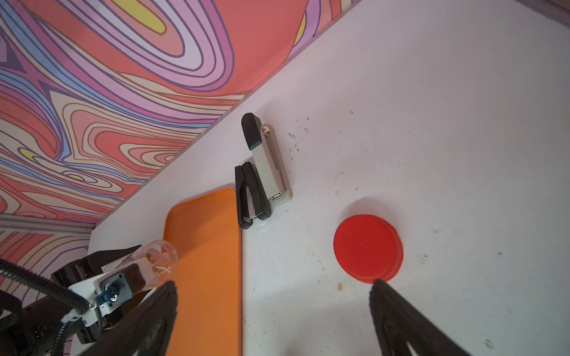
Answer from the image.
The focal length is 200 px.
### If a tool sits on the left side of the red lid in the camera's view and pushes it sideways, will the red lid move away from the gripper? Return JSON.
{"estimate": "yes"}

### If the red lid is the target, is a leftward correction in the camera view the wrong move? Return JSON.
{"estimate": "yes"}

